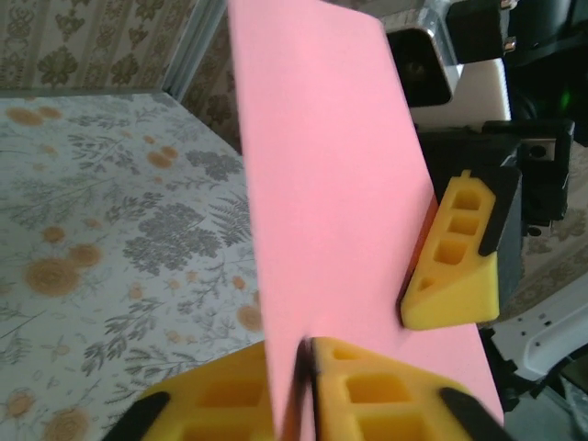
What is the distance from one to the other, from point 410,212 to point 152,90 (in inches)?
29.58

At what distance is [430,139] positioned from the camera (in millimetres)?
172

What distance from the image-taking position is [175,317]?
15.34 inches

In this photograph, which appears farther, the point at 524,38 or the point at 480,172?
the point at 524,38

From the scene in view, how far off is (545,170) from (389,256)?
0.089 meters

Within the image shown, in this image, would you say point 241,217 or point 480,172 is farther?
point 241,217

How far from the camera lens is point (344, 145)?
118mm

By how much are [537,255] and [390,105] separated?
0.651 m

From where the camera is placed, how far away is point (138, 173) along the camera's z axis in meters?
0.529

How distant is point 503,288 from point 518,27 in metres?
0.137

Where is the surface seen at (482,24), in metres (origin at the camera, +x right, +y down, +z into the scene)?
(0.069, -0.074, 0.132)

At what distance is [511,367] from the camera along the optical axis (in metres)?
0.423

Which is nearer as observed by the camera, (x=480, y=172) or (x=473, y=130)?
(x=480, y=172)

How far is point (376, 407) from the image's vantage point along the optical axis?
0.058m

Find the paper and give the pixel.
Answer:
(331, 184)

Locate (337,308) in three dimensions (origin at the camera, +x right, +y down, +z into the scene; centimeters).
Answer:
(1.2, 2.5, 10.4)

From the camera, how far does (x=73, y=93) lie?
0.587 m

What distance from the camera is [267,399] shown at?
63 mm
